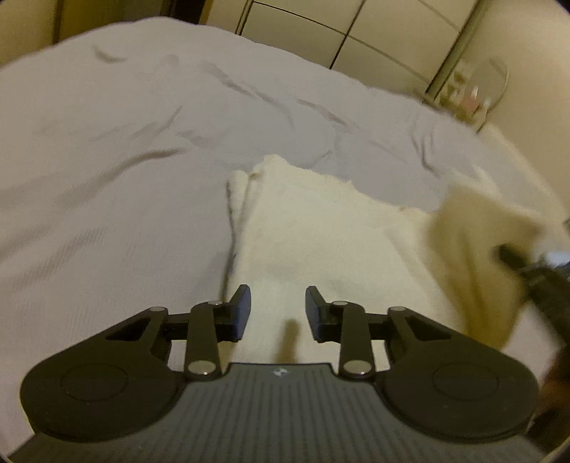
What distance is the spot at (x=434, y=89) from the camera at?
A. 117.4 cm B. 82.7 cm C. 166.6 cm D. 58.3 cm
C
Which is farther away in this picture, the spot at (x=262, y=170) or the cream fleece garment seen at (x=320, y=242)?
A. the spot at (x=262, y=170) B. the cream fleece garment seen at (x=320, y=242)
A
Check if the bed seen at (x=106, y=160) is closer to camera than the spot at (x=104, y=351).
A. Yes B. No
B
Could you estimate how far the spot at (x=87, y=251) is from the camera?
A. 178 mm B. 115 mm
A
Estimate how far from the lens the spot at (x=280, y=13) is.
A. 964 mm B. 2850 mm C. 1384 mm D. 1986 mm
C
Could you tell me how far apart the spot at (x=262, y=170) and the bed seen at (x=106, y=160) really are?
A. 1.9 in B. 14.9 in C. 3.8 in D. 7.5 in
D
